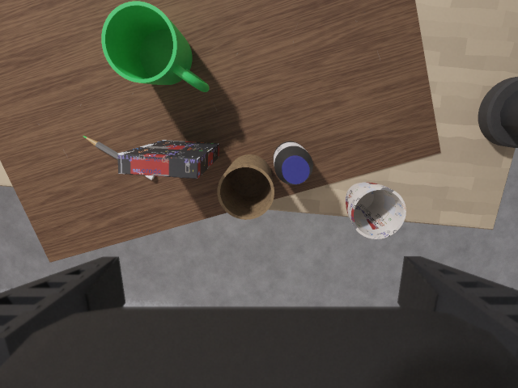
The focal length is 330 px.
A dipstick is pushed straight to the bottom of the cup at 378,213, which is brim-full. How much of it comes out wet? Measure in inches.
3.0 inches.

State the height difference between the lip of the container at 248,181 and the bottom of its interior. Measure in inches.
3.5 inches.

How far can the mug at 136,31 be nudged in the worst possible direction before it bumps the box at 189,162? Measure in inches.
2.5 inches.

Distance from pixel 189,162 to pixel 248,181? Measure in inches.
6.2 inches.

